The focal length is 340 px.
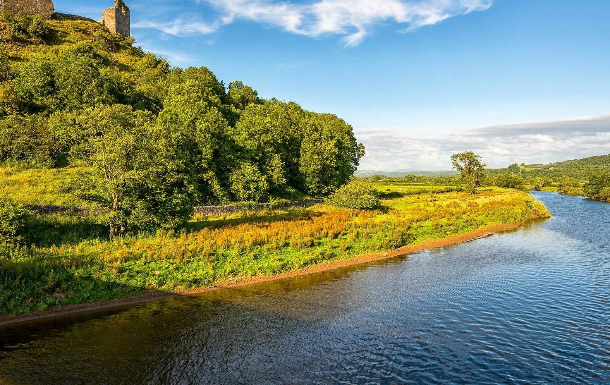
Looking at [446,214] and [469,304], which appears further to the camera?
[446,214]

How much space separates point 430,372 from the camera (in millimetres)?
11891

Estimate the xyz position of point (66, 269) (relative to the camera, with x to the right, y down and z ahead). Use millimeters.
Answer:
(-12494, 4024, 18113)

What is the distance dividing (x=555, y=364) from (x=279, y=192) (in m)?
40.0

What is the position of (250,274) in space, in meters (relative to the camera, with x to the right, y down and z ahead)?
(-3.49, 5.25, 22.17)

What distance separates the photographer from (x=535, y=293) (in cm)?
1973

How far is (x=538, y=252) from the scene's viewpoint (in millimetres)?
30323

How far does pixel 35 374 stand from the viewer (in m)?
11.5

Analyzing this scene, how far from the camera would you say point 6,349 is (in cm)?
1302

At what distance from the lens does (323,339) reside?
1429 cm

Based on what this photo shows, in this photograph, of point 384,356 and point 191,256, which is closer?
point 384,356

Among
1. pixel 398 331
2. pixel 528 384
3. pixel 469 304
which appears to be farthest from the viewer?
pixel 469 304

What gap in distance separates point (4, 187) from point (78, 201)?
28.0ft

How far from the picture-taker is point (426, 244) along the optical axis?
3273 centimetres

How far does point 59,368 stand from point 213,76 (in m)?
73.9

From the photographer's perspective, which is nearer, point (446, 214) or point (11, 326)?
point (11, 326)

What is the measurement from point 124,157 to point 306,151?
3381 cm

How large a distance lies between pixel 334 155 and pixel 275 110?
41.2 feet

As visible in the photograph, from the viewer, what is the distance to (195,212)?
3373 centimetres

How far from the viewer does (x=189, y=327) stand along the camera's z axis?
598 inches

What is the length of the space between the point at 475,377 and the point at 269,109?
53.1m

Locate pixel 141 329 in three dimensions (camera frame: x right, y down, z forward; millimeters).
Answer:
(-7042, 5894, 14887)

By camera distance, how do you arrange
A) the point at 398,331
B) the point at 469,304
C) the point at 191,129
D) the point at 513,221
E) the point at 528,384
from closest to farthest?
the point at 528,384, the point at 398,331, the point at 469,304, the point at 191,129, the point at 513,221
